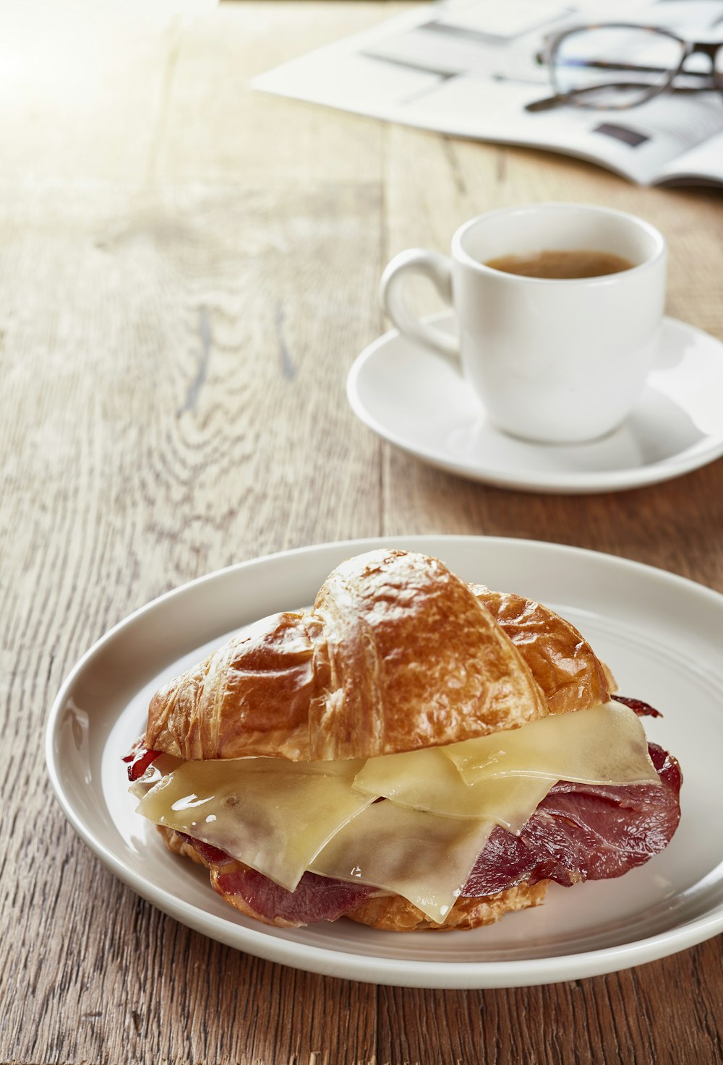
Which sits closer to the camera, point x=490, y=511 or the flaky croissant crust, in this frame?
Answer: The flaky croissant crust
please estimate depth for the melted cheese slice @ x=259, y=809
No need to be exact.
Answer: 0.41 m
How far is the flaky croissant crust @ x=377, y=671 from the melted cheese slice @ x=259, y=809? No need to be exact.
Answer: 0.05 m
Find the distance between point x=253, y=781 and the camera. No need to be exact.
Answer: 0.41 m
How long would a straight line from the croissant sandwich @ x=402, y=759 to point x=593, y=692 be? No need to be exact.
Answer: 0.06 m
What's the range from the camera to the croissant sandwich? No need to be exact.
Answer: 0.41 m
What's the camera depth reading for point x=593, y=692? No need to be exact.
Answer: 0.42 m
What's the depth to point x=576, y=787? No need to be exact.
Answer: 0.42 m
